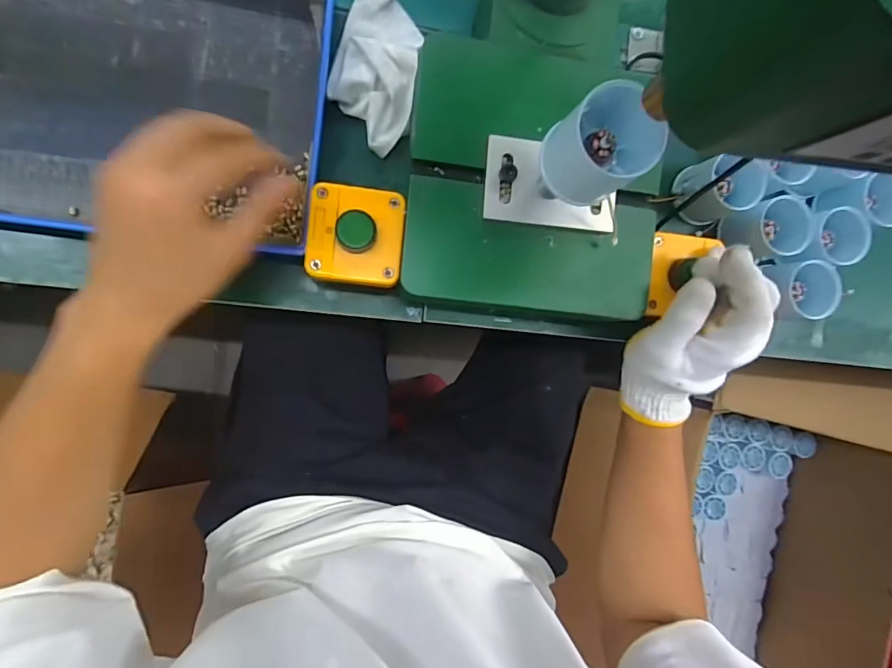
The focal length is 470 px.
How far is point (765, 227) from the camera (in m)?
0.396
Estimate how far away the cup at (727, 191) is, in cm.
41.5
